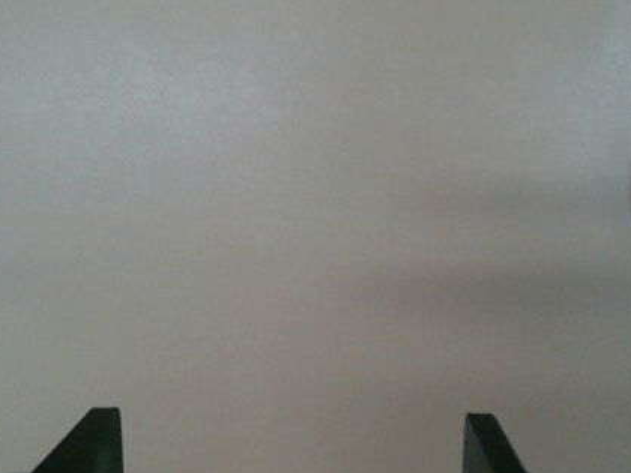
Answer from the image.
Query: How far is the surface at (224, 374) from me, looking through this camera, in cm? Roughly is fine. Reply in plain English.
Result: The surface at (224, 374) sits about 61 cm away.
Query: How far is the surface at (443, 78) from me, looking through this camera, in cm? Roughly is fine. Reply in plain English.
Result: The surface at (443, 78) sits about 55 cm away.
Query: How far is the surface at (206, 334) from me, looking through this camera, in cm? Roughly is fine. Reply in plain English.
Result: The surface at (206, 334) sits about 60 cm away.
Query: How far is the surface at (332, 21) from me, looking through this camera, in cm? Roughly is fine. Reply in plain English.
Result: The surface at (332, 21) sits about 55 cm away.
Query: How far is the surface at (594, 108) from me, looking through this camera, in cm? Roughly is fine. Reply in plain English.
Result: The surface at (594, 108) sits about 55 cm away.
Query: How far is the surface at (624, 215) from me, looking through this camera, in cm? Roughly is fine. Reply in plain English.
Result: The surface at (624, 215) sits about 57 cm away.
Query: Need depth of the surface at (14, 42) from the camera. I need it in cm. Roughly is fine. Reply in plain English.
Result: I'd say 57 cm.
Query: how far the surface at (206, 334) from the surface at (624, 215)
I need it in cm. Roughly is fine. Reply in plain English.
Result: Approximately 44 cm.
